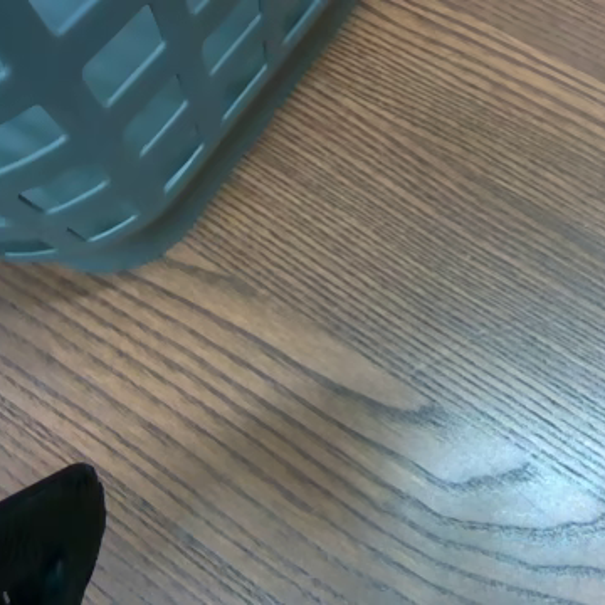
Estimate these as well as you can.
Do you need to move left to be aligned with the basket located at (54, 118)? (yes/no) yes
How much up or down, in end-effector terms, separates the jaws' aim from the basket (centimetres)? up by 5.7
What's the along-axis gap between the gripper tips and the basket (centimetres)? 4.7
